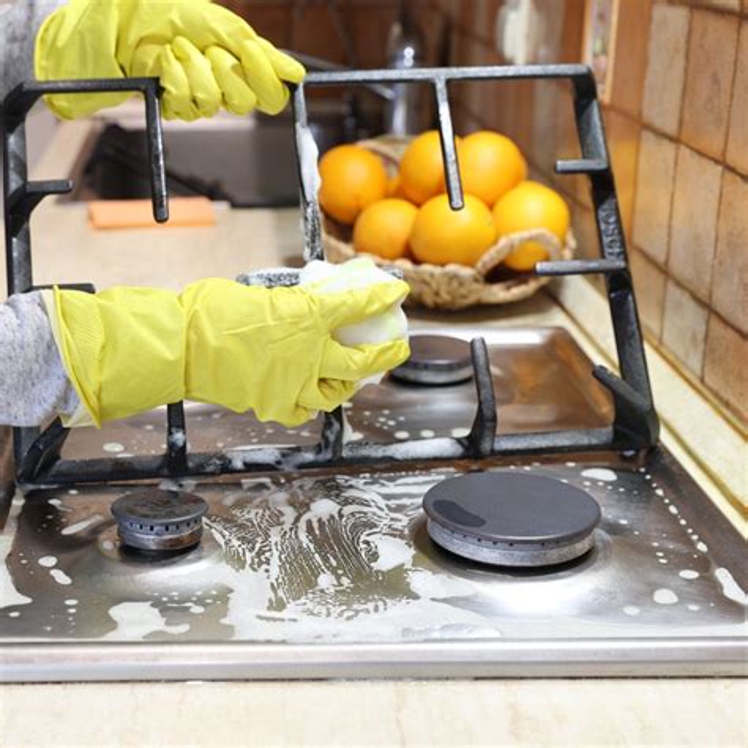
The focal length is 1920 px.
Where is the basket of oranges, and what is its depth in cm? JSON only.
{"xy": [426, 223], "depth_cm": 159.7}
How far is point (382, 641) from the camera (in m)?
1.130
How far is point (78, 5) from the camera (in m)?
1.368
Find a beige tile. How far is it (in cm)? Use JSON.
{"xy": [695, 221], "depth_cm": 146.0}
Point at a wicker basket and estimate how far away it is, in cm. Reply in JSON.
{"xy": [452, 275], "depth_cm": 159.0}
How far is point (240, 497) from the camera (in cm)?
129.8
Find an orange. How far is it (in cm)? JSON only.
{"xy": [527, 218], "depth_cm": 161.4}
